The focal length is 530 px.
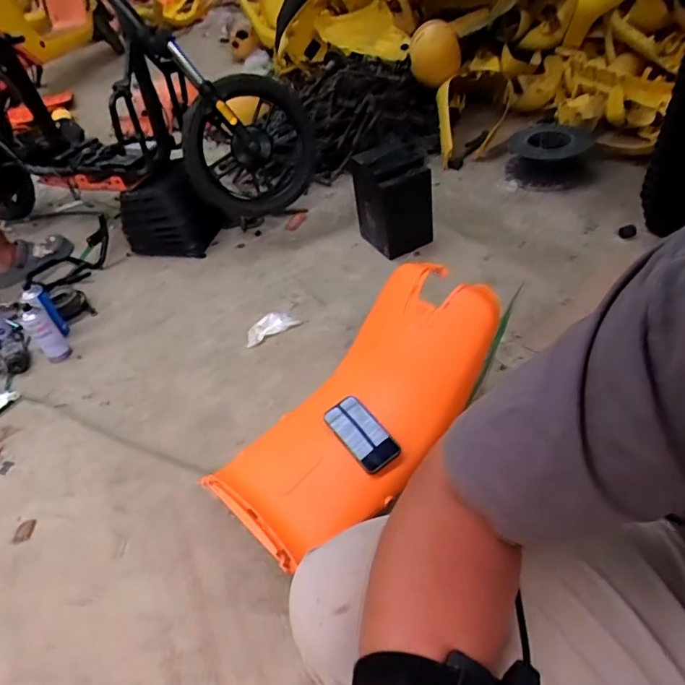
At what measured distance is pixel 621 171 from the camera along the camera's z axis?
162.3 cm

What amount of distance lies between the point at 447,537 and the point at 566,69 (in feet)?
7.107

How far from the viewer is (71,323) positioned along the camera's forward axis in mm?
1471

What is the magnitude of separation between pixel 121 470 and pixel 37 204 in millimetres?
1272

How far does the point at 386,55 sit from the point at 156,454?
1.485 meters

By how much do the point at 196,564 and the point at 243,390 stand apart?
39.8 cm

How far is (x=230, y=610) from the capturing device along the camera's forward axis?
0.902 metres

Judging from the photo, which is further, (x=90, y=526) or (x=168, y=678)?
(x=90, y=526)

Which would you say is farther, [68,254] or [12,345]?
[68,254]

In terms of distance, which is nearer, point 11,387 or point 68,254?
point 11,387

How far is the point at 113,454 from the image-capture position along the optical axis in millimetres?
1167

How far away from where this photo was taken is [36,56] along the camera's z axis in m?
2.254

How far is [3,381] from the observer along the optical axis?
134.3 centimetres

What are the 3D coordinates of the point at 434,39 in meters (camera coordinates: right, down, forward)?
(0.318, -1.048, 1.832)

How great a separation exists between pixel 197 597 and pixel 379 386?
1.640 ft

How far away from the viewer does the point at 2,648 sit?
902 mm

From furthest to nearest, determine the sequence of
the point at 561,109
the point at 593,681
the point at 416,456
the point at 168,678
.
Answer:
the point at 561,109 → the point at 416,456 → the point at 168,678 → the point at 593,681

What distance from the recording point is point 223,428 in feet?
3.882

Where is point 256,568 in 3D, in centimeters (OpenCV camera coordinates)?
(-15.5, 40.6, 95.3)

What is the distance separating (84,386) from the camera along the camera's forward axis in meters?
1.314

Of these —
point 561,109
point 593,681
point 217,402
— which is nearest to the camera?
point 593,681

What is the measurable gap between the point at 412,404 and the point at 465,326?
185 millimetres

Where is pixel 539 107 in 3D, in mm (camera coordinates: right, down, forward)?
(727, -868, 1956)
